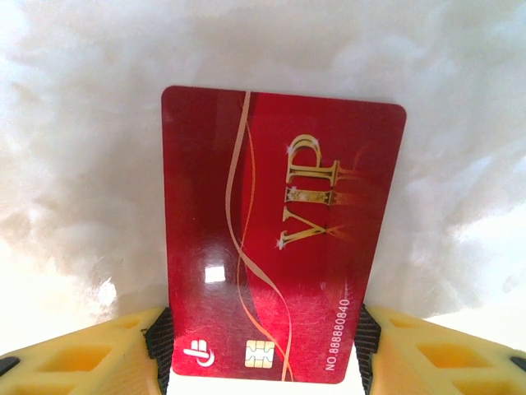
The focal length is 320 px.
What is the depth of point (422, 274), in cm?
9.0
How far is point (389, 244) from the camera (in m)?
0.09
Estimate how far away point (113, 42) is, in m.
0.07
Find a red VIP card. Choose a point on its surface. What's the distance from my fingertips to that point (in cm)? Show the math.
Where the fingertips would meet: pixel (265, 323), depth ≈ 9.3 cm
Red VIP card: pixel (278, 178), depth ≈ 7.6 cm
Forward = object depth - fingertip depth = 7.6 - 9.3 = -1.7 cm
Right of the fingertips ≈ 0.3 cm
Down from the fingertips ≈ -4.0 cm
Total distance = sqrt(forward^2 + right^2 + down^2) = sqrt((-1.7)^2 + 0.3^2 + (-4.0)^2) = 4.4 cm
